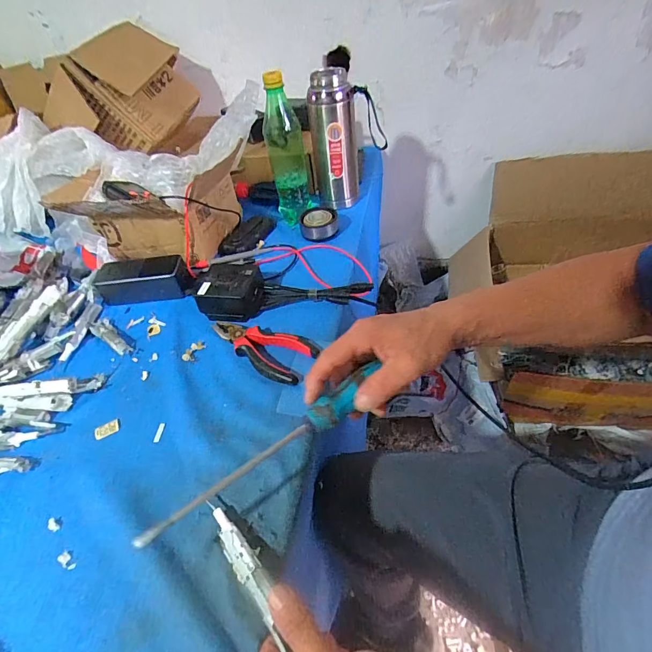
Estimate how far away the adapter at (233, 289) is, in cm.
55.7
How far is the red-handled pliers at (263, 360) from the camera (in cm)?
50.2
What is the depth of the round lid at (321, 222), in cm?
68.1
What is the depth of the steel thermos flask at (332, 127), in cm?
68.5
